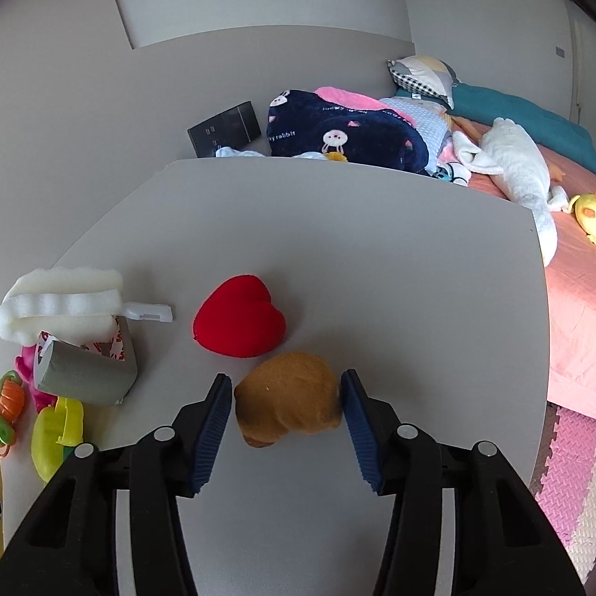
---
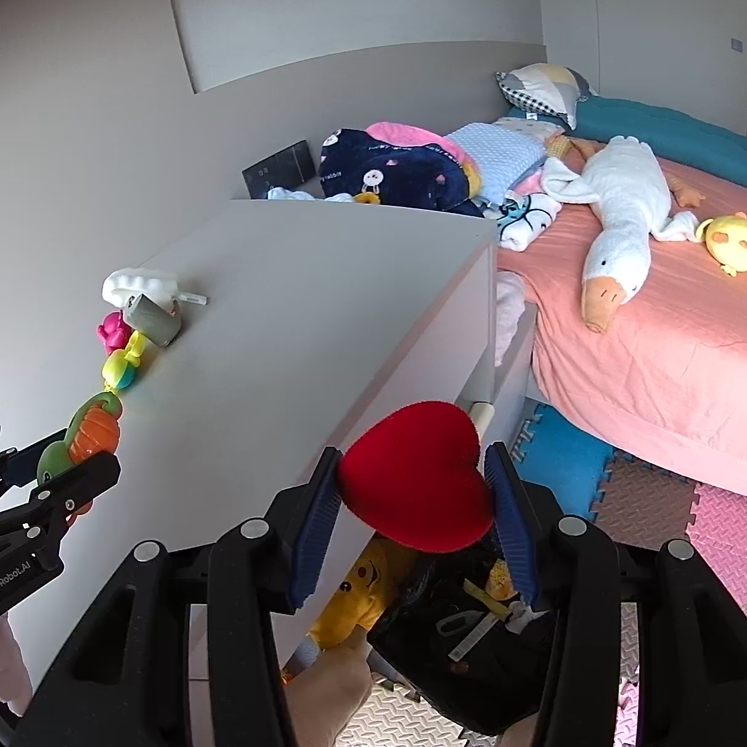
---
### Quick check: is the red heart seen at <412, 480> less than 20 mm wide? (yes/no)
No.

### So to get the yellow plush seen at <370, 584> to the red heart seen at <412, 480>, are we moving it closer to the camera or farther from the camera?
Closer.

